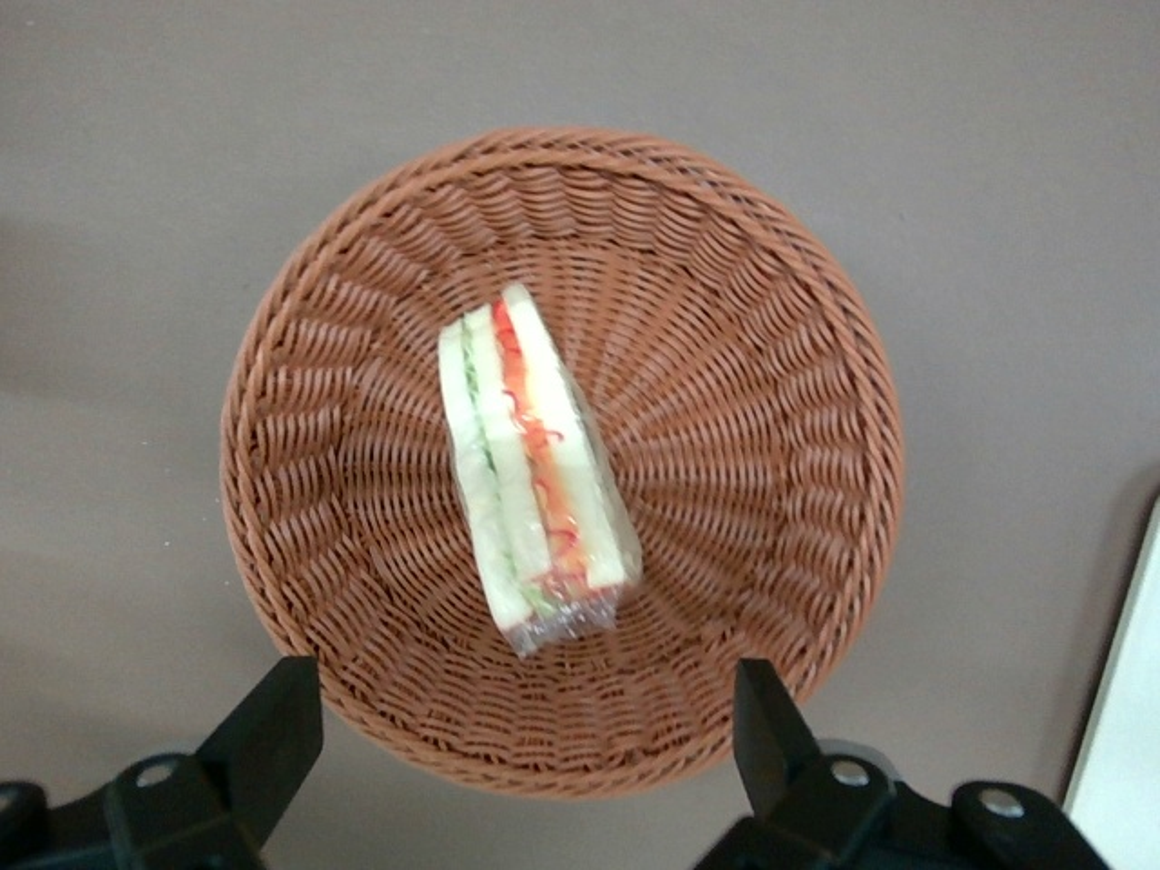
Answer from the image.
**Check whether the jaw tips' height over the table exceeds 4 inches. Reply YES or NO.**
YES.

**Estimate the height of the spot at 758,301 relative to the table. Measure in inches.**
Approx. 1.1 inches.

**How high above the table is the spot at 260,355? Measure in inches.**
Approx. 2.2 inches.

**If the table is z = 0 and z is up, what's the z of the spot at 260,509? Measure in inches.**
Approx. 1.9 inches.

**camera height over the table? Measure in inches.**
Approx. 13.7 inches.

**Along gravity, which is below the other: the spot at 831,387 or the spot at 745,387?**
The spot at 745,387.

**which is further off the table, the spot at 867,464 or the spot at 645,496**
The spot at 867,464.

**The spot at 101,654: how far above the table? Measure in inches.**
Approx. 0.0 inches.

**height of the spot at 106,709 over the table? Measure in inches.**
Approx. 0.0 inches.

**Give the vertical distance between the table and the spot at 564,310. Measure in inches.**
Approx. 0.6 inches.

